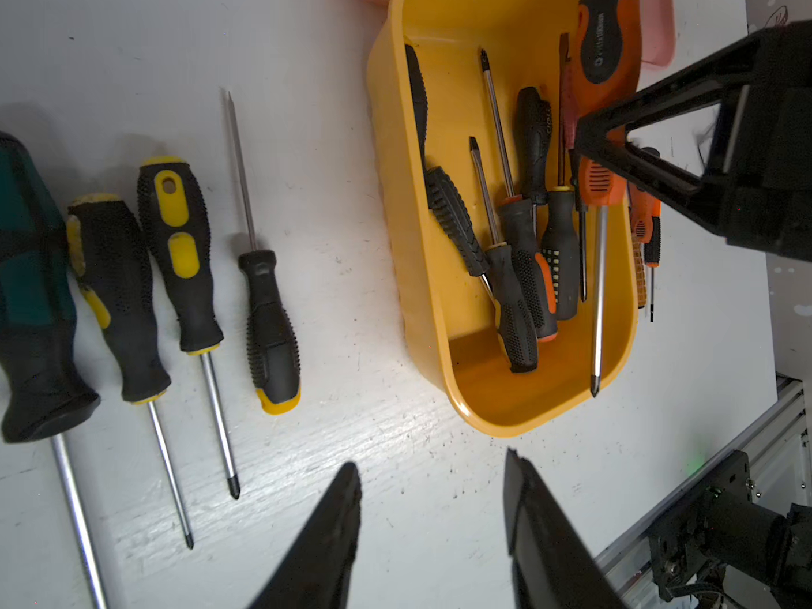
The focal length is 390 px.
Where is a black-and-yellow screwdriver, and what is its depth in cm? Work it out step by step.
Position in the image: (168, 192)
Opposite edges: (159, 157), (240, 491)
Span in pixels = √((240 − 159)² + (491 − 157)²) = 344 px
True span ≈ 15.3 cm
Distance = focal length × true span ÷ span in pixels = 390 × 15.3 ÷ 344 = 17.3 cm
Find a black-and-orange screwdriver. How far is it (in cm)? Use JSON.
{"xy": [606, 36], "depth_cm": 16.5}
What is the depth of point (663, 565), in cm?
37.7
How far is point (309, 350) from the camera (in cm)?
21.7
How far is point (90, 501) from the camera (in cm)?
16.7
